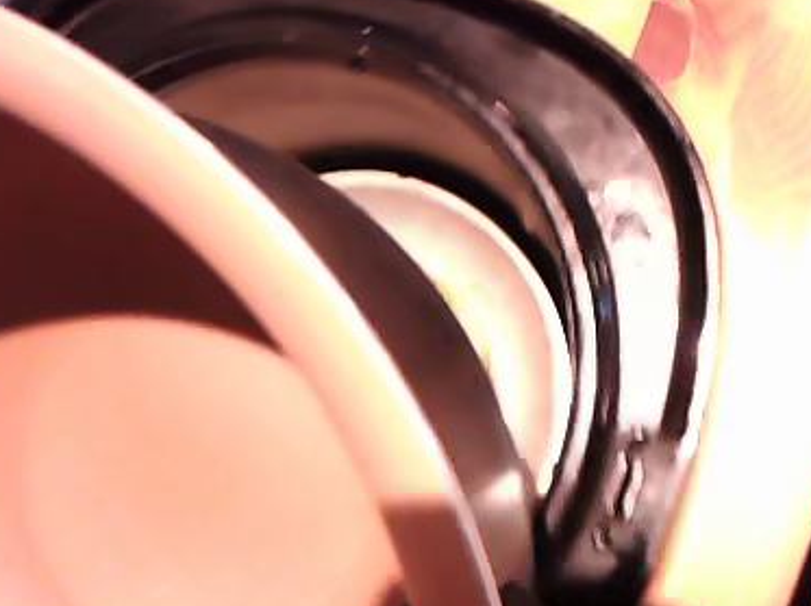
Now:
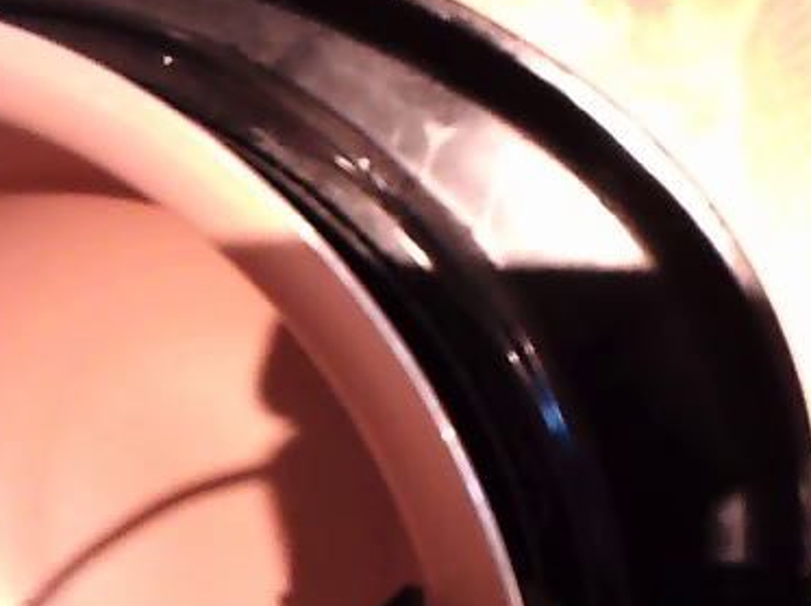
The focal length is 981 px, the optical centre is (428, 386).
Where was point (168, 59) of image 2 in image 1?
[370, 37]
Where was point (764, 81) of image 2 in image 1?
[746, 133]
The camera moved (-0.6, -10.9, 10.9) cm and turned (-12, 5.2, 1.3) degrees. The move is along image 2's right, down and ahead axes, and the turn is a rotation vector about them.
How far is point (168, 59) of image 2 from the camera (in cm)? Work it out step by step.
In image 1: (370, 37)
Lens distortion: small
Corrected for the turn = (370, 37) rotated by (12, -5.2, -1.3) degrees = (257, -220)
Shift in y = -220 - 59 = -279 px
Pixels from centre = -220 - 386 = -606 px
Depth = (focal length * move down - pixels from centre * move ahead) / shift = (981 * (-10.9) - (-606) * 10.9) / (-279) = (-10692.9 - (-6605.4)) / (-279) = -4087.5 / (-279) = 14.7 cm
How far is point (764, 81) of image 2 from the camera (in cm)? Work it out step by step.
In image 1: (746, 133)
Lens distortion: small
Corrected for the turn = (746, 133) rotated by (12, -5.2, -1.3) degrees = (663, -99)
Shift in y = -99 - 81 = -180 px
Pixels from centre = -99 - 386 = -485 px
Depth = (focal length * move down - pixels from centre * move ahead) / shift = (981 * (-10.9) - (-485) * 10.9) / (-180) = (-10692.9 - (-5286.5)) / (-180) = -5406.4 / (-180) = 30.0 cm
